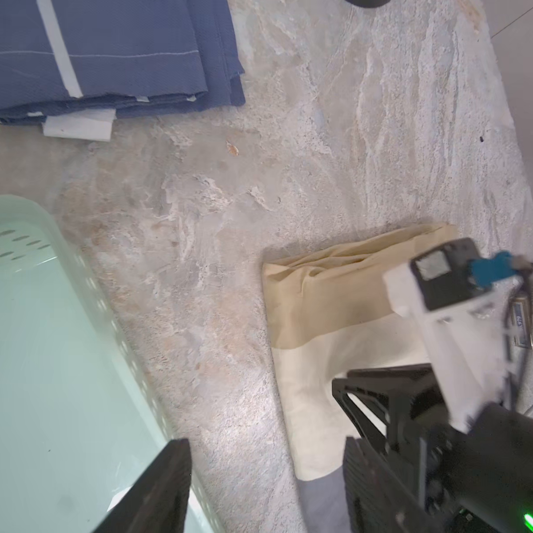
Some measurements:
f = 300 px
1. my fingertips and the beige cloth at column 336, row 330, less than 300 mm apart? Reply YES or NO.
YES
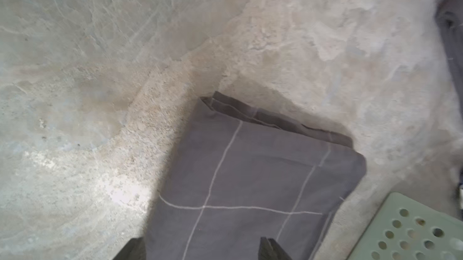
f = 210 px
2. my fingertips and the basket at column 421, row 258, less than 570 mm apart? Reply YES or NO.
YES
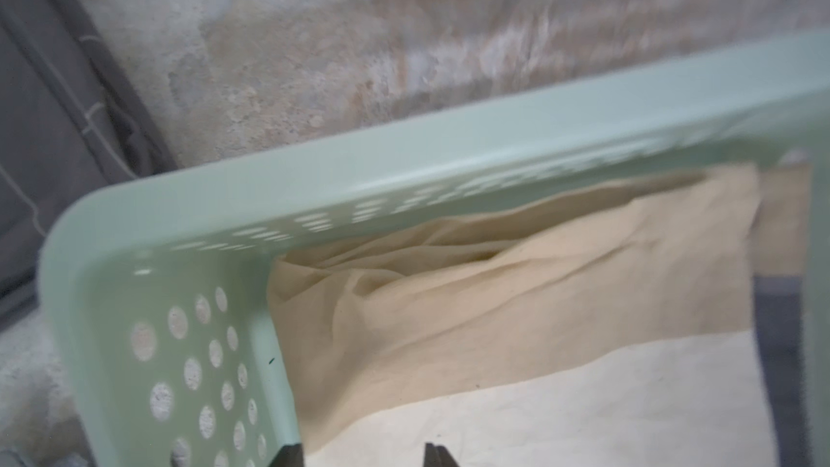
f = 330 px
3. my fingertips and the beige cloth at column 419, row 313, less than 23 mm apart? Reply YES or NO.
NO
